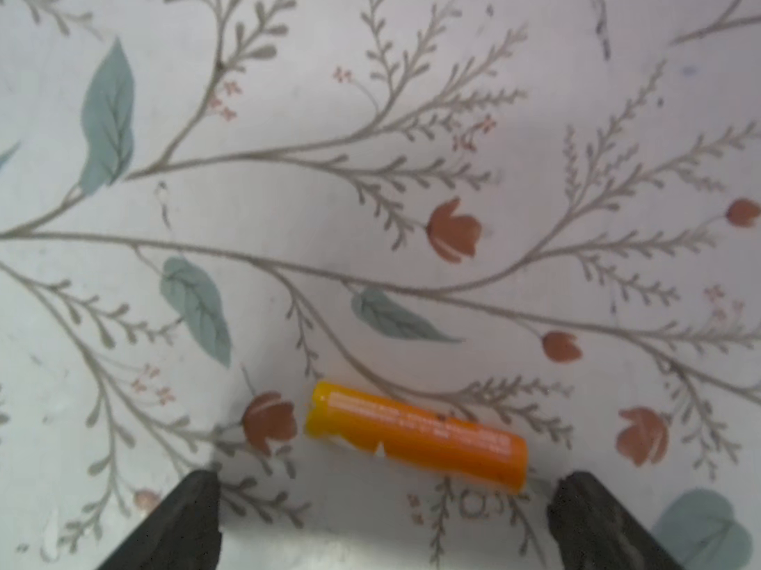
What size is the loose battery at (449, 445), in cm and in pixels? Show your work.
True size ≈ 4.5 cm
Edges: (310, 407), (527, 467)
Size in pixels = √((527 - 310)² + (467 - 407)²) = 225 px
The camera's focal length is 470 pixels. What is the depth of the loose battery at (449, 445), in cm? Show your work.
Depth = focal length × true size / size in pixels = 470 × 4.5 / 225 = 9.4 cm
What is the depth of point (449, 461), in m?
0.094
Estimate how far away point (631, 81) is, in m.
0.094
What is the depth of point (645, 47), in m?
0.093
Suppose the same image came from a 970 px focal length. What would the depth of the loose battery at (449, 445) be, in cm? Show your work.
Depth = focal length × true size / size in pixels = 970 × 4.5 / 225 = 19.4 cm
